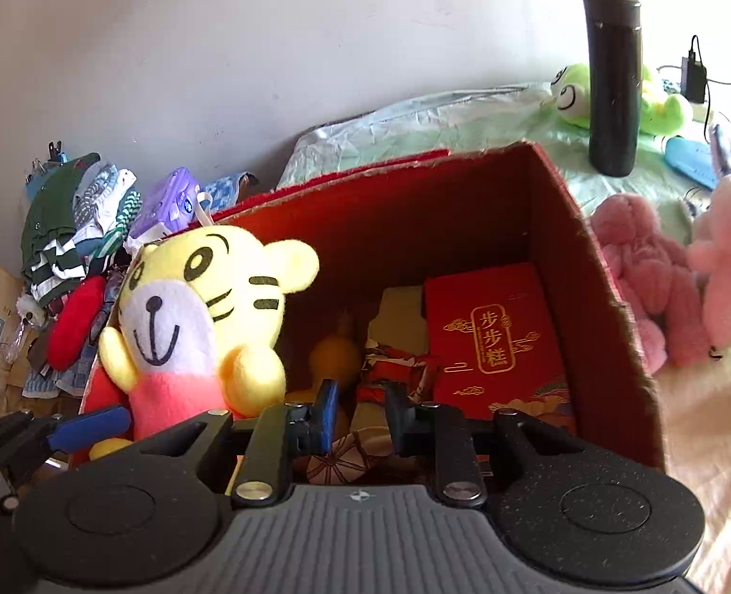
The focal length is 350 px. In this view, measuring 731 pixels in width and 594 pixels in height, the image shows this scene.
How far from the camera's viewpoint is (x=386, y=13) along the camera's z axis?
40.5cm

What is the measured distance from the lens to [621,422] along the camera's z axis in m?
0.107

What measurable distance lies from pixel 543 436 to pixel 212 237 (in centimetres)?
18.8

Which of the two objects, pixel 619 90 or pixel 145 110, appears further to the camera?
pixel 145 110

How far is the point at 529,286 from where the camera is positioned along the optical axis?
219 mm

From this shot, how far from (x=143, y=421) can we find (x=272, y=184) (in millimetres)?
603

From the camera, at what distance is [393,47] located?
451mm

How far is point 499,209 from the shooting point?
0.211m

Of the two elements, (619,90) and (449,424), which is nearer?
(449,424)

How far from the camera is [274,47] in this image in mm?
455

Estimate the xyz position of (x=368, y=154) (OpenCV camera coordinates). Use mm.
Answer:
(5, -193, 452)

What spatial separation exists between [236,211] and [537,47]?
0.532 m

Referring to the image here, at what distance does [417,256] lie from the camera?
0.800 feet

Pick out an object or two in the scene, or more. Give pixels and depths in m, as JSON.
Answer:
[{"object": "yellow gourd", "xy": [335, 358], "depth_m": 0.244}, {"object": "red gift box", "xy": [494, 344], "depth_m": 0.206}, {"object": "black flask", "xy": [615, 82], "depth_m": 0.228}, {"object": "green frog plush", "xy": [574, 97], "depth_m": 0.318}]

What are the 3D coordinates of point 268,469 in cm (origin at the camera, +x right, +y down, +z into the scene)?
(-1.9, 3.3, 6.1)

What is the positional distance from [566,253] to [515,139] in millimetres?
300

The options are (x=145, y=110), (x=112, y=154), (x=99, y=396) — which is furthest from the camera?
(x=112, y=154)

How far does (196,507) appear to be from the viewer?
47mm
